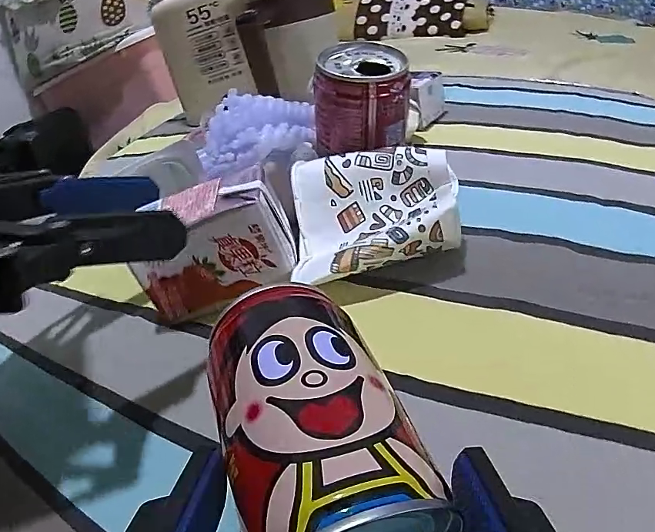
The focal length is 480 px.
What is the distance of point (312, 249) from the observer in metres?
0.21

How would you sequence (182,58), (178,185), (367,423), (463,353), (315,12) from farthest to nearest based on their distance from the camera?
(182,58) → (315,12) → (178,185) → (463,353) → (367,423)

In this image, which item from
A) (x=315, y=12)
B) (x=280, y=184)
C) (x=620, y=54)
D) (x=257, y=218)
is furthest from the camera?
(x=620, y=54)

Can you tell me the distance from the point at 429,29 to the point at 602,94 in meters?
0.79

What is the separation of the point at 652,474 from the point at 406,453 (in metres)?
0.09

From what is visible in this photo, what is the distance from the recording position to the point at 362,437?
0.09m

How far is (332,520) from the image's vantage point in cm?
7.8

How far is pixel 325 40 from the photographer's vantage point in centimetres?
42.0

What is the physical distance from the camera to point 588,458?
0.12 metres

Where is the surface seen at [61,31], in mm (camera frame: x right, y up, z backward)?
(-679, 639, -983)

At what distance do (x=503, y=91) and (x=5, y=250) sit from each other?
0.42 metres

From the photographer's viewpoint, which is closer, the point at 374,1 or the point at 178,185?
the point at 178,185

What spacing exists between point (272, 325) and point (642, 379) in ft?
0.42

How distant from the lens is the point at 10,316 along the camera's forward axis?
27.2cm

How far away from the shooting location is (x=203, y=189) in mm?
204

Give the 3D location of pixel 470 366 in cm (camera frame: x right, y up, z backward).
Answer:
(5.1, -3.5, -16.2)

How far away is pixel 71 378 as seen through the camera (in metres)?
0.20

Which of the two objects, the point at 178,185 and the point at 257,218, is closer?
the point at 257,218

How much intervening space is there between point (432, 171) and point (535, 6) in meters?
1.33

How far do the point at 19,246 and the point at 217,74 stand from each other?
39.7 centimetres

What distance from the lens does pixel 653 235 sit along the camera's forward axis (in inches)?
7.88

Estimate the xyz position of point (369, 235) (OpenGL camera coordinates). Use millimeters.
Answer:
(18, 14, -208)

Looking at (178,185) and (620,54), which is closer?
(178,185)
